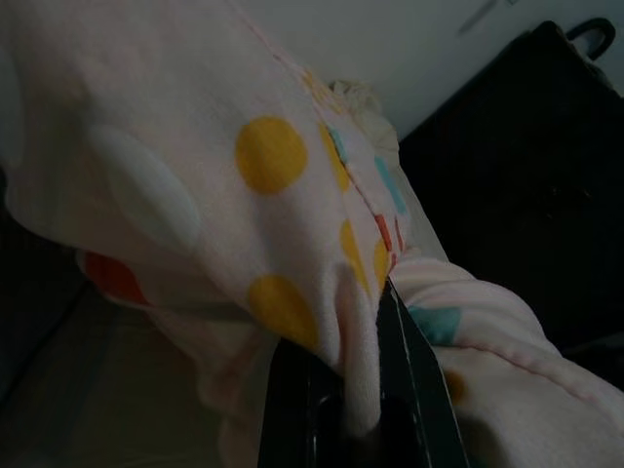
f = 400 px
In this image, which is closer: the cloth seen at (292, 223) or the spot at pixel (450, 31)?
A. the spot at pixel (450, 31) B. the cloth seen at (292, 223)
B
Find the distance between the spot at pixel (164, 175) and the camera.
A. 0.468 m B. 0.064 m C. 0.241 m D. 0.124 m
B
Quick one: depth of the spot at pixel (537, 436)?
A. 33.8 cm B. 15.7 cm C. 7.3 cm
C
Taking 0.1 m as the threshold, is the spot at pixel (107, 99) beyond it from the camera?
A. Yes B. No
B
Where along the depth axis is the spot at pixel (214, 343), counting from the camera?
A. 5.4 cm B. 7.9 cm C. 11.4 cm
C
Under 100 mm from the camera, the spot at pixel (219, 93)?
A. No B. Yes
B
